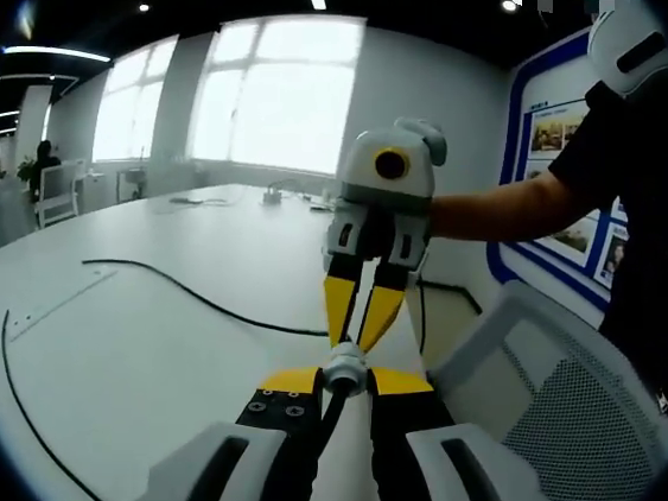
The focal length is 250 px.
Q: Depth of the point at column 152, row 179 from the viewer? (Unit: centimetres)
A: 250.0 centimetres
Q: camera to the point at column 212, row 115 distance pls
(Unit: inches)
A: 90.3 inches
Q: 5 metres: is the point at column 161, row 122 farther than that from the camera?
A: no
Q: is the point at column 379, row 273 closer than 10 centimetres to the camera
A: no
